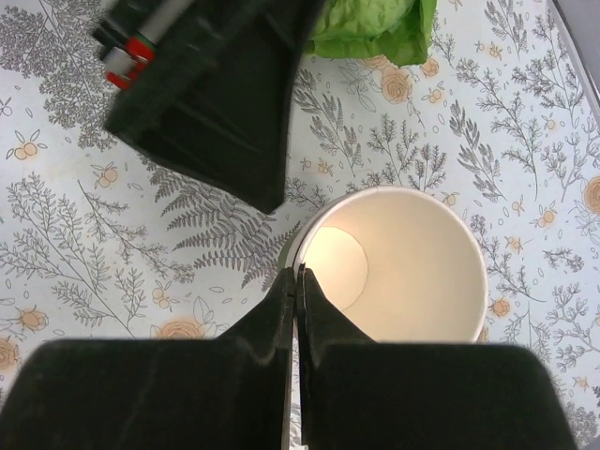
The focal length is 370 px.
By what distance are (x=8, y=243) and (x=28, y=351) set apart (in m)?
0.09

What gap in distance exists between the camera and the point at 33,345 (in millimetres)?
300

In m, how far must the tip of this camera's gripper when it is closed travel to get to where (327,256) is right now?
0.07

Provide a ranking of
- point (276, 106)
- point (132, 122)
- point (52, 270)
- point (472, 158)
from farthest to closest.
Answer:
point (472, 158), point (52, 270), point (276, 106), point (132, 122)

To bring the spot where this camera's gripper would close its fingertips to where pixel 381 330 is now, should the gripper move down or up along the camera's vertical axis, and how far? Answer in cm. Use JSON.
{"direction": "down", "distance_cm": 3.4}

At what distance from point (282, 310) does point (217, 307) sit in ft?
0.79

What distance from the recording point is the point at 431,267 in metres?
0.18

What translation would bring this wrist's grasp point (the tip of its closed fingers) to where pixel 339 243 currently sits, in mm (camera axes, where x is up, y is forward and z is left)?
(11, 72, -25)

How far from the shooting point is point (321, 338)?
79 mm

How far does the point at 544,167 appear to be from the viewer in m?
0.37

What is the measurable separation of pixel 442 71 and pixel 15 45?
1.161 feet

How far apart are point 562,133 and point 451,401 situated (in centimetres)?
44.3

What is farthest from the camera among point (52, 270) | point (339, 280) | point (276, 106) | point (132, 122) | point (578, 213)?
point (578, 213)

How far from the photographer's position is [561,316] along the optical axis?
15.61 inches

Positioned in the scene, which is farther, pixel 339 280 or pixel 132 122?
pixel 339 280

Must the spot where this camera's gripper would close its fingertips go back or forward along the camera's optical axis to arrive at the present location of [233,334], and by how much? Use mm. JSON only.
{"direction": "back", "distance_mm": 66}

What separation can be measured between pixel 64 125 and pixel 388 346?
33.2cm

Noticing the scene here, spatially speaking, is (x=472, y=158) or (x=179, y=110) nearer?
(x=179, y=110)

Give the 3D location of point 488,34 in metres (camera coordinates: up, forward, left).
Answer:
(0.186, 0.347, -0.180)

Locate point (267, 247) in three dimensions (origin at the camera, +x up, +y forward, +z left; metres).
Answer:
(-0.017, 0.328, 0.029)

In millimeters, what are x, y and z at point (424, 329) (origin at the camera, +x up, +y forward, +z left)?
(-48, 176, -59)

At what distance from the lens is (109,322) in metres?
0.31

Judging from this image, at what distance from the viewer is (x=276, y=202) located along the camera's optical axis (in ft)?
0.57

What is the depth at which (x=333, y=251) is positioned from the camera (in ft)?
0.72

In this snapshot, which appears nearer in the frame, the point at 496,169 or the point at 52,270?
the point at 52,270

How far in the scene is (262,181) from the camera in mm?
164

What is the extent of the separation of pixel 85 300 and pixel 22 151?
12.7 cm
